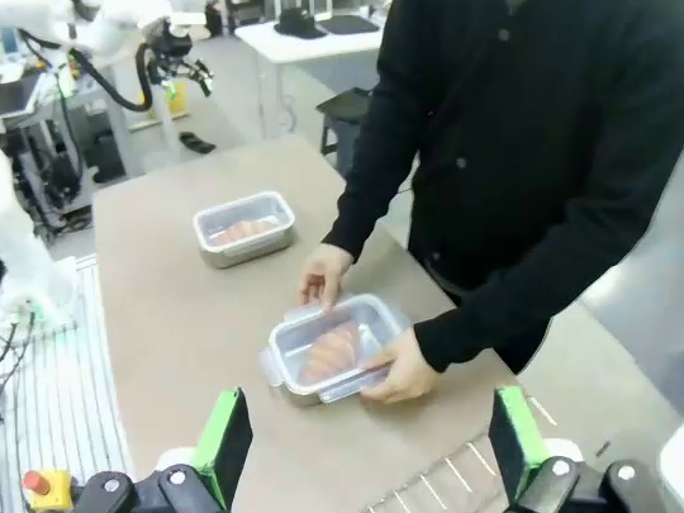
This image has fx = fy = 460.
Is distance camera to the surface at (348, 152) smaller than 50 inches?
Answer:
Nope.
Quick one: depth of the surface at (433, 438)?
Answer:
The camera is 24.2 inches from the surface at (433, 438).
The surface at (433, 438) and the surface at (588, 171): distance?
Answer:
About 16.5 inches apart.
How far back from the lens is the surface at (588, 171)?
Answer:
I'd estimate 20.4 inches.
Between the surface at (365, 409) and the surface at (627, 421), how much farther out is the latter?
Answer:
31.0 inches, approximately.
